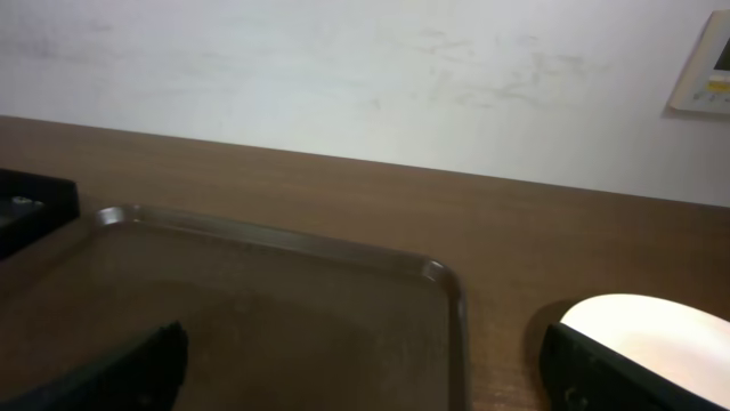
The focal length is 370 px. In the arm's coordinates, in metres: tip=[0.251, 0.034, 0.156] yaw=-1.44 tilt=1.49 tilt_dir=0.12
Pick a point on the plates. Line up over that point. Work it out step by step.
Plates: at (666, 331)
Going straight down, the gripper lands: below the picture
Error right in the picture: about 0.274 m
Error up in the picture: about 0.158 m
Picture right, in the arm's axes = (cos(yaw), sin(yaw)) = (cos(-1.44), sin(-1.44)) = (0.130, -0.991)
Picture up, in the arm's axes = (-sin(yaw), cos(yaw)) = (0.991, 0.130)
Move = error right * picture right + error up * picture up = 0.274 * (0.130, -0.991) + 0.158 * (0.991, 0.130) = (0.192, -0.251) m
New position = tip + move = (0.251, 0.034) + (0.192, -0.251) = (0.443, -0.217) m
Length of the move = sqrt(0.192^2 + (-0.251)^2) = 0.316 m
Lined up before moving (within 0.02 m)? 0.316 >= 0.02, so no
